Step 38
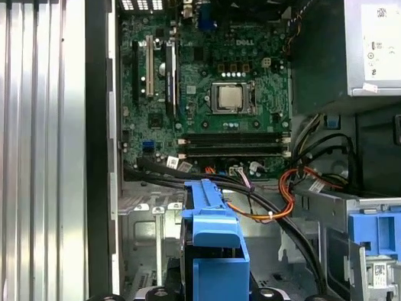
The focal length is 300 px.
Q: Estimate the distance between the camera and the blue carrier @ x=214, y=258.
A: 4.4 inches
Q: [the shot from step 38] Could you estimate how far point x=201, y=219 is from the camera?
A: 4.8 inches
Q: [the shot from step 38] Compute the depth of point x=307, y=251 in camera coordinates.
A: 13.3 inches
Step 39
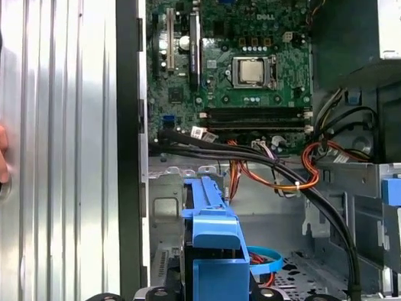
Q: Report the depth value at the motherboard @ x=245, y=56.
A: 17.2 inches
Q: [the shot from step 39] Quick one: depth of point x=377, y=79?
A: 15.2 inches
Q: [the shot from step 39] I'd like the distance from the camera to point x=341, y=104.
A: 17.9 inches
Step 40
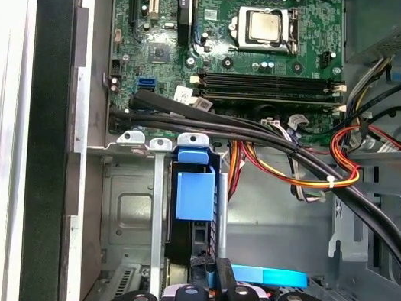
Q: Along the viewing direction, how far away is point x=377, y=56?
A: 12.6 inches
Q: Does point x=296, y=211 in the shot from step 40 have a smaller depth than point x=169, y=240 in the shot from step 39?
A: yes
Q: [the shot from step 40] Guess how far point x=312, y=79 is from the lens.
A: 12.5 inches
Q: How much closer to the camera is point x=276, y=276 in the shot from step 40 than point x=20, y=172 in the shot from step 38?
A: 10.6 inches
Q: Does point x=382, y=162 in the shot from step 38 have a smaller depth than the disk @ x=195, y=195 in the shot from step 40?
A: no
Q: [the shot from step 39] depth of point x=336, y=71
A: 15.3 inches
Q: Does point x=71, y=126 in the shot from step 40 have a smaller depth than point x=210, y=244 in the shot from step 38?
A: no
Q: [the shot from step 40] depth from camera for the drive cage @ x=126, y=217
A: 12.2 inches
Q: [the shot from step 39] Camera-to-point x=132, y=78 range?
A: 10.6 inches
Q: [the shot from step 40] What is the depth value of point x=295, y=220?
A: 13.0 inches
